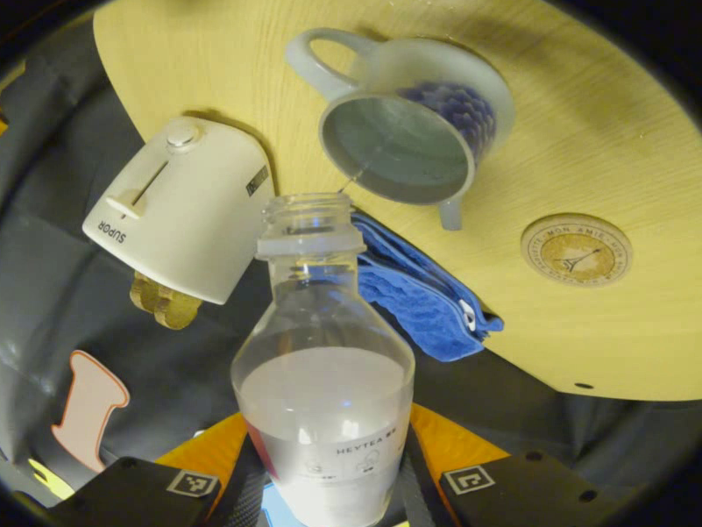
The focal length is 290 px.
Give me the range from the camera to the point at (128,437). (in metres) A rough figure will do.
0.30 metres
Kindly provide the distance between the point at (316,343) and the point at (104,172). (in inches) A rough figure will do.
22 inches
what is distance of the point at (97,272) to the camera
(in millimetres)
324 millimetres
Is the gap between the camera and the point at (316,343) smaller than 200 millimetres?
yes
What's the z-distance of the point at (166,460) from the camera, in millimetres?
61 millimetres
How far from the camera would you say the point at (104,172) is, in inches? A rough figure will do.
14 inches
